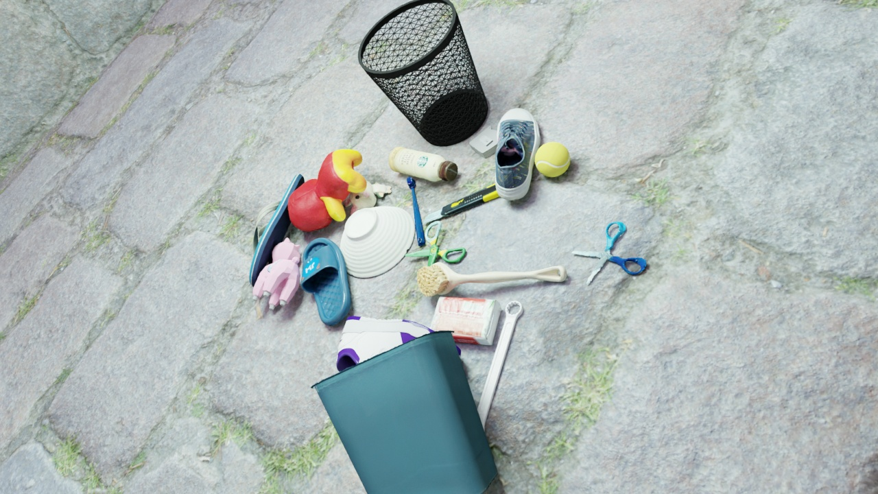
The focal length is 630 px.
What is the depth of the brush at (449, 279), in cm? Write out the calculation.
Edge pixels: (417, 281), (563, 267)
Physical size parallel to the image plane ~ 25.7 cm
Size in pixels = sqrt((563 - 417)**2 + (281 - 267)**2) = 147 px
Depth = focal length * physical size / size in pixels = 630 * 25.7 / 147 = 110.1 cm
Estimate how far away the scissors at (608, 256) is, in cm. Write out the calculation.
Edge pixels: (572, 253), (624, 223)
Physical size parallel to the image plane ~ 9.9 cm
Size in pixels = sqrt((624 - 572)**2 + (253 - 223)**2) = 60 px
Depth = focal length * physical size / size in pixels = 630 * 9.9 / 60 = 104.0 cm
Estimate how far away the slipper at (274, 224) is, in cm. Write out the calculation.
Edge pixels: (304, 179), (249, 276)
Physical size parallel to the image plane ~ 25.0 cm
Size in pixels = sqrt((304 - 249)**2 + (276 - 179)**2) = 112 px
Depth = focal length * physical size / size in pixels = 630 * 25.0 / 112 = 140.6 cm
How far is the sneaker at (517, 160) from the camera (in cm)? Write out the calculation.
Edge pixels: (520, 108), (513, 201)
Physical size parallel to the image plane ~ 18.1 cm
Size in pixels = sqrt((520 - 513)**2 + (201 - 108)**2) = 93 px
Depth = focal length * physical size / size in pixels = 630 * 18.1 / 93 = 122.6 cm
